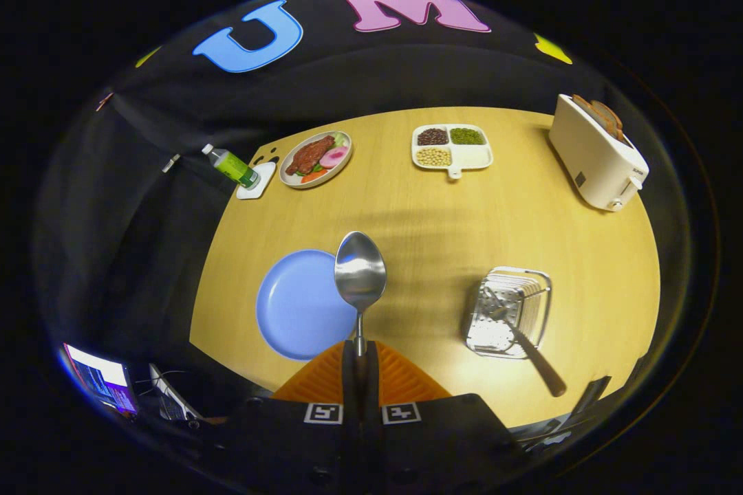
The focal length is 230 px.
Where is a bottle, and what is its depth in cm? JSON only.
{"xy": [227, 163], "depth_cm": 49.1}
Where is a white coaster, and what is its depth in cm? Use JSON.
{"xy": [266, 167], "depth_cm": 61.3}
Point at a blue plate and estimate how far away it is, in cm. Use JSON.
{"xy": [306, 318], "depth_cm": 36.5}
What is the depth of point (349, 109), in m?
0.578
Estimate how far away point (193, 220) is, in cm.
82.8
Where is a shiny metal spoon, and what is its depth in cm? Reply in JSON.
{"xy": [358, 272], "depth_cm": 16.7}
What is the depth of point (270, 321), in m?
0.379
